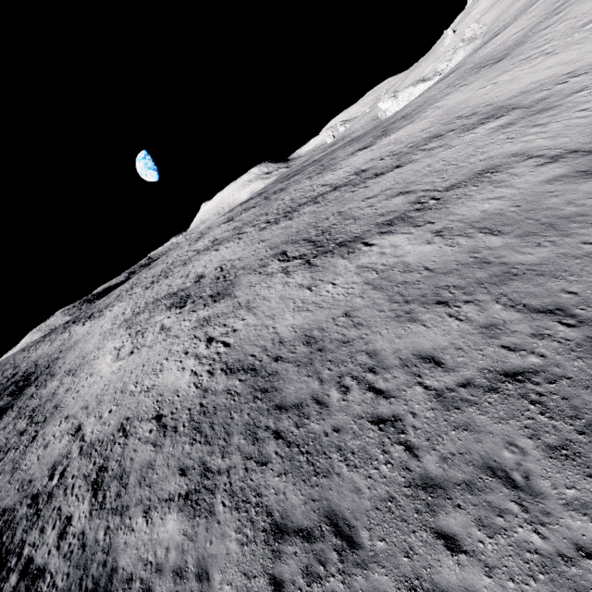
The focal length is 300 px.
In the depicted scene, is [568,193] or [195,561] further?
[568,193]

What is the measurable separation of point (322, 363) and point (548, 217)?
39.9 feet

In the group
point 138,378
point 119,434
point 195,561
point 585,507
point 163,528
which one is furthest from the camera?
point 138,378

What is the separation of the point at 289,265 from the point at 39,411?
26843 millimetres

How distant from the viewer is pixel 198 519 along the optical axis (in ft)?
31.0

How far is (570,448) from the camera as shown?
671 centimetres

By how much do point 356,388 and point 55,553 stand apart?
42.6ft

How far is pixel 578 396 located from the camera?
293 inches

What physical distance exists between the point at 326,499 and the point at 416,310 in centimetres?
787

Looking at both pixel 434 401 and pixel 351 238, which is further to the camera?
pixel 351 238

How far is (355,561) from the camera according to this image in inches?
267

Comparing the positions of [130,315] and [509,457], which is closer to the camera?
[509,457]

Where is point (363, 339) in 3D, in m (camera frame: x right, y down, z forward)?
(2.85, 1.87, 12.59)

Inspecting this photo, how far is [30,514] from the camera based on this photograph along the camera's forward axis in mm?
13945

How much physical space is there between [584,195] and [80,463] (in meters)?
27.7

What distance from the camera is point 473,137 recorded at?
2561 centimetres

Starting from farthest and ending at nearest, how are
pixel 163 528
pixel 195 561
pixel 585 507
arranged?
pixel 163 528, pixel 195 561, pixel 585 507

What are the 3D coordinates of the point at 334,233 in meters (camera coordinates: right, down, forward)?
(3.13, -5.10, 24.17)

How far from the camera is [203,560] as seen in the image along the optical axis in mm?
8352

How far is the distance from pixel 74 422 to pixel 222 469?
16.2 meters

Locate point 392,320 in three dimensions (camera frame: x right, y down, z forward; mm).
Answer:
(4153, 1053, 12719)

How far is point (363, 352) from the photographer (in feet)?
39.3

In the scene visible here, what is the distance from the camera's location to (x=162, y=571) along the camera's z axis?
866 cm
